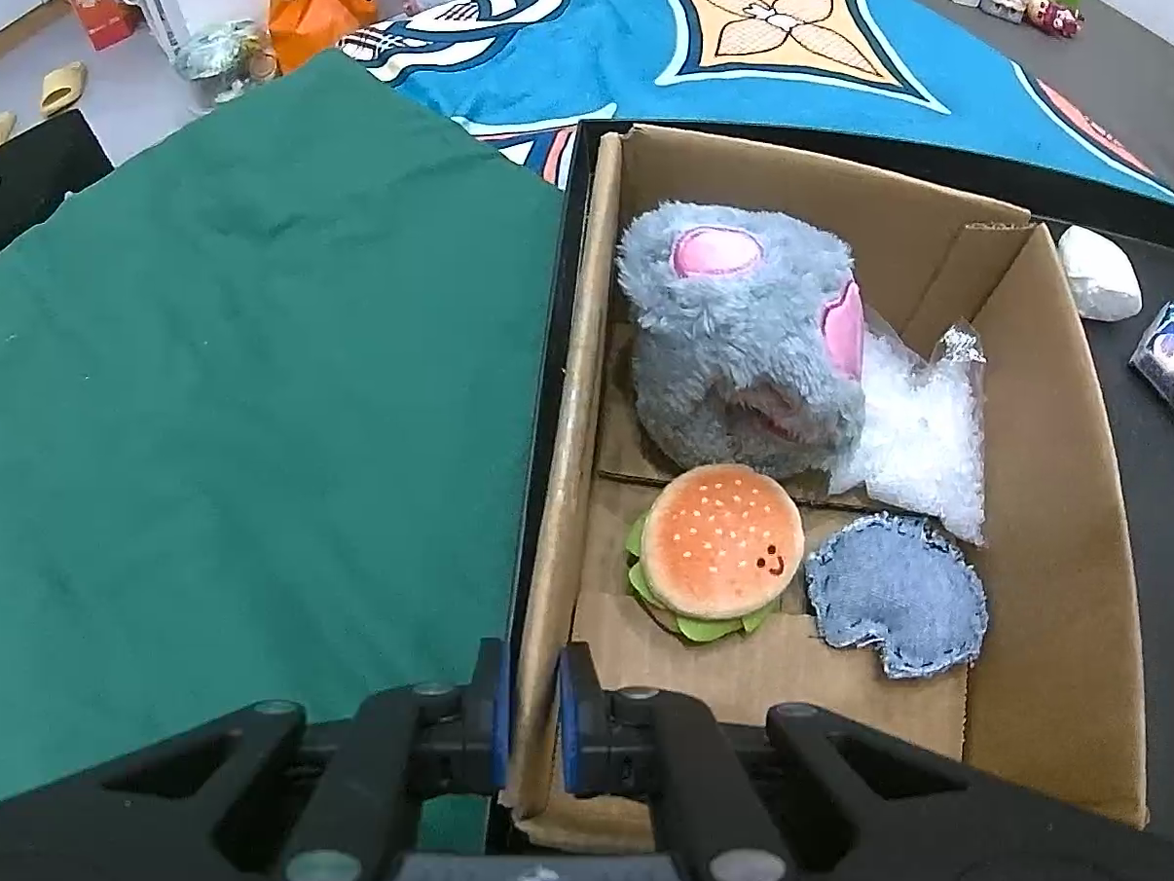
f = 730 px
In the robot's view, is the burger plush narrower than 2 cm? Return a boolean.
false
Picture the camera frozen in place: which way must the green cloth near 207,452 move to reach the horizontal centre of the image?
right
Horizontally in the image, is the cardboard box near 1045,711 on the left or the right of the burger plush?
right
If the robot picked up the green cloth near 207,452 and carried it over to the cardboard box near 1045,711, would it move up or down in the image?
down
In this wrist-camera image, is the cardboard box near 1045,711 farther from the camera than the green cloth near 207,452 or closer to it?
closer
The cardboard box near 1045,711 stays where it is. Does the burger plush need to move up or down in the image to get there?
down
